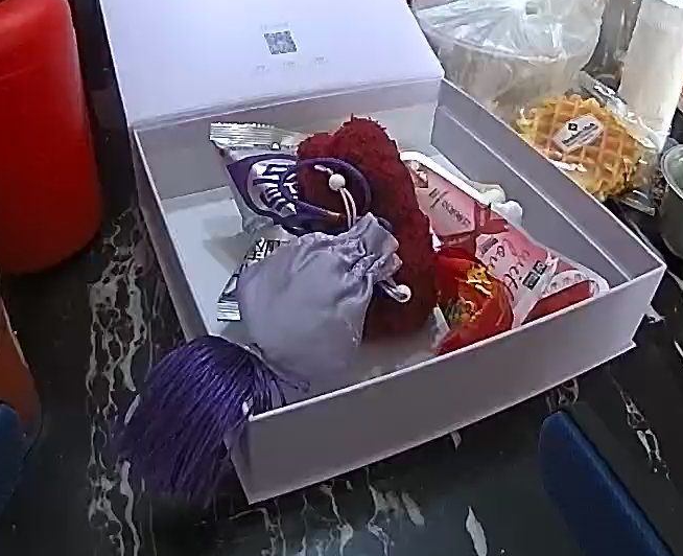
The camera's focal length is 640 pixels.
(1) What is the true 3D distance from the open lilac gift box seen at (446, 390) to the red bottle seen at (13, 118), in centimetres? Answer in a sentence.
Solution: They're about 24.1 cm apart.
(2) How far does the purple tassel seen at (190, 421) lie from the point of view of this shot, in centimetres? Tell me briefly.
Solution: Roughly 21.5 cm.
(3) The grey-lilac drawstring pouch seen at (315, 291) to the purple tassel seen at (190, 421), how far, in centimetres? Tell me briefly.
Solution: Around 7.6 cm, point to point.
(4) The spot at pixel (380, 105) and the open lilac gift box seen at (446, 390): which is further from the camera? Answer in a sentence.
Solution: The spot at pixel (380, 105) is the more distant one.
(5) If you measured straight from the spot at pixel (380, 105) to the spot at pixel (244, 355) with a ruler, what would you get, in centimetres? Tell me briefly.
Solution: approx 24.5 cm
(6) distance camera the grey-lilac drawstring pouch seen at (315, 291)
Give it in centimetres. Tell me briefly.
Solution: Approximately 25.9 cm.
